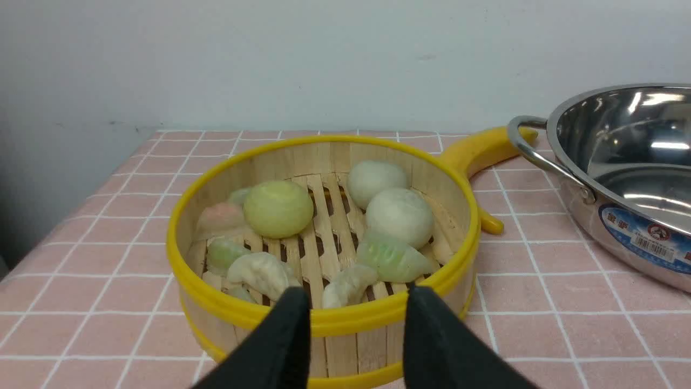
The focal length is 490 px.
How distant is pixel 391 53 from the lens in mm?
534

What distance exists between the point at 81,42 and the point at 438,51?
401 millimetres

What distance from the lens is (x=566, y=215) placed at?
1.414 ft

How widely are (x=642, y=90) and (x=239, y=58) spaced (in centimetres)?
41.7

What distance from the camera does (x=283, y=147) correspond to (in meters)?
0.458

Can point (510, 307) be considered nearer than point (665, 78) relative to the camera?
Yes

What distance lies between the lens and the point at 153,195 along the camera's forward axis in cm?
47.7

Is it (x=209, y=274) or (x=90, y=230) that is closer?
(x=209, y=274)

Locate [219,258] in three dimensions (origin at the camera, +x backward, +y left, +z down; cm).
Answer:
(-35.8, 9.4, 4.3)

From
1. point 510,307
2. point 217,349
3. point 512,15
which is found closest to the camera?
point 217,349

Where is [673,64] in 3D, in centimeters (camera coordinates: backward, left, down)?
(-51.7, -34.5, -14.4)

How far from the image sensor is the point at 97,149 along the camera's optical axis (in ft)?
2.086

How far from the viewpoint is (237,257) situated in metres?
0.352

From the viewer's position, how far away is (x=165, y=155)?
0.547 metres

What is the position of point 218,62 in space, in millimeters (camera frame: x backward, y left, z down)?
(-555, 147, -157)

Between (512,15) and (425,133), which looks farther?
(425,133)

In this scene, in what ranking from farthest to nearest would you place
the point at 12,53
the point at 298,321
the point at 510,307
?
1. the point at 12,53
2. the point at 510,307
3. the point at 298,321

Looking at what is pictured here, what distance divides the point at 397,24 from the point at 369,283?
30.5 cm

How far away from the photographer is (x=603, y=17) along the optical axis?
1.627 feet

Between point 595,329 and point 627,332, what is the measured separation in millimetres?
19

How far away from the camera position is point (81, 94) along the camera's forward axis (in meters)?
0.592

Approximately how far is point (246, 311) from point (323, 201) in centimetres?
18.3

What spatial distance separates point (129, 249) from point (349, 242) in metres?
0.184
